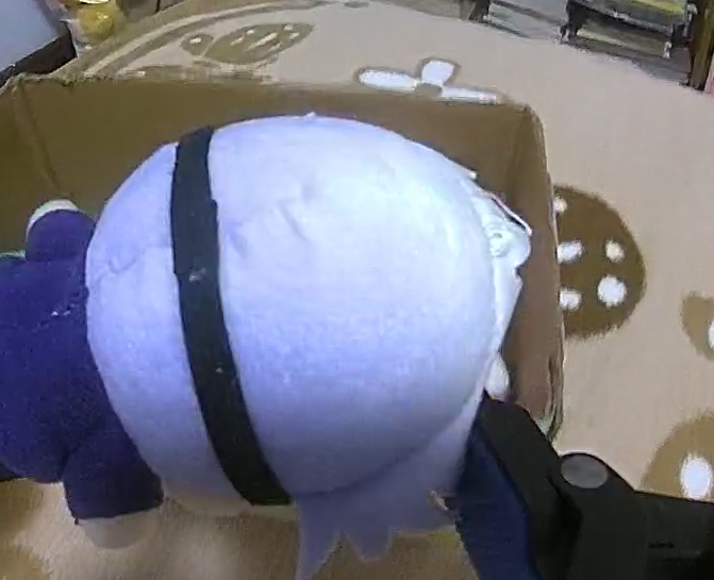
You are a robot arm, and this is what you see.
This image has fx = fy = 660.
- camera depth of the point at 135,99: 0.276 m
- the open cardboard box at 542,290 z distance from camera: 0.215 m
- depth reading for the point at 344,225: 0.084 m
